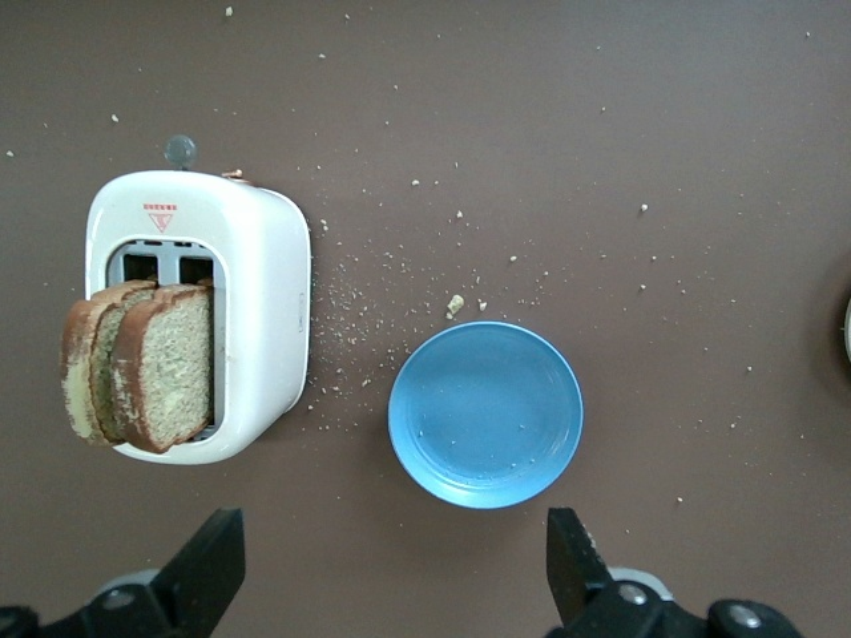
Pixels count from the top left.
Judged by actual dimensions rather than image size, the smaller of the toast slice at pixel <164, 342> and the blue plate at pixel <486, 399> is the toast slice.
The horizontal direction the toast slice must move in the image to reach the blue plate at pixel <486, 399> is right.
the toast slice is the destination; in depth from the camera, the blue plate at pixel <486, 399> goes closer
